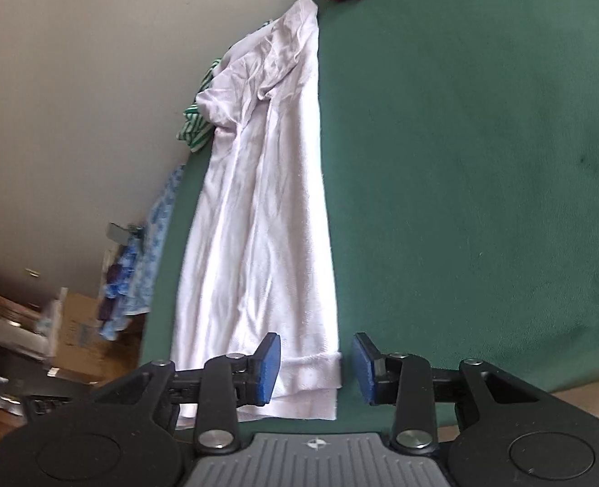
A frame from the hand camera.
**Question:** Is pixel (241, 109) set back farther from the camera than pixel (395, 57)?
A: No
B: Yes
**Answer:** B

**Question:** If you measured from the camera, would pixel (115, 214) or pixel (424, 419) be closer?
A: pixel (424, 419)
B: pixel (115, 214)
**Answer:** A

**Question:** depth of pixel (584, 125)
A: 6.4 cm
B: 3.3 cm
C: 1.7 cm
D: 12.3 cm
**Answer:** D

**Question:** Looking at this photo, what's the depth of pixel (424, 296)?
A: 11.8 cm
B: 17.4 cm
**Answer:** B

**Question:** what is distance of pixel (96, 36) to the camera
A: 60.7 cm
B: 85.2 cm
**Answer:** A

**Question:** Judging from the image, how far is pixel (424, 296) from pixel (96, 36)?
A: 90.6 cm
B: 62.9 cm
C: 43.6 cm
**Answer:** A

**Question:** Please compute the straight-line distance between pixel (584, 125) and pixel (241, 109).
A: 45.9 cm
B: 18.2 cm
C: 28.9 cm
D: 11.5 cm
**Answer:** A

